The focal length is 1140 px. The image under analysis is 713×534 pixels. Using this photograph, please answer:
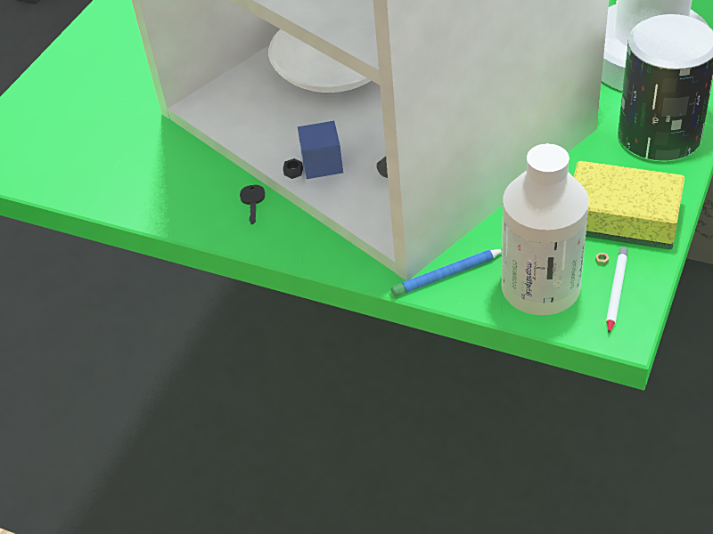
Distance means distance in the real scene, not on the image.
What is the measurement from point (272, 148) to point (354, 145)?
7.6cm

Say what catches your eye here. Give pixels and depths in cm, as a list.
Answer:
- key (252,198): 101.7 cm
- cube (320,149): 99.1 cm

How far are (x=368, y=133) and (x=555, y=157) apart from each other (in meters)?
0.27

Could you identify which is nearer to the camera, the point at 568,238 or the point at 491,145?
the point at 568,238

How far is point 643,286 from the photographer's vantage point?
0.91 meters

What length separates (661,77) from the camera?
941 mm

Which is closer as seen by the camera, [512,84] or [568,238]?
[568,238]

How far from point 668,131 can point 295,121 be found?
0.34m

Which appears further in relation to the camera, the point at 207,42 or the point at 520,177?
the point at 207,42

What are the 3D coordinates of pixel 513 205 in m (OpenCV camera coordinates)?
(0.116, -0.046, 0.842)

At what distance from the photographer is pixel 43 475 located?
5.156ft

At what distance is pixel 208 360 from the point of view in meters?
1.69

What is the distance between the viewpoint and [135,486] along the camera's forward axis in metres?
1.55

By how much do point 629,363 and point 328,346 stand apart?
0.86 metres

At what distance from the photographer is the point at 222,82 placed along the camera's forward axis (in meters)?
1.12

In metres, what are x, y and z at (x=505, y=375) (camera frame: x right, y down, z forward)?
(0.213, 0.154, 1.624)

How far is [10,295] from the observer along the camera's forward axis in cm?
181.1

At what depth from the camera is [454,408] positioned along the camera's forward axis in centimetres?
159.1
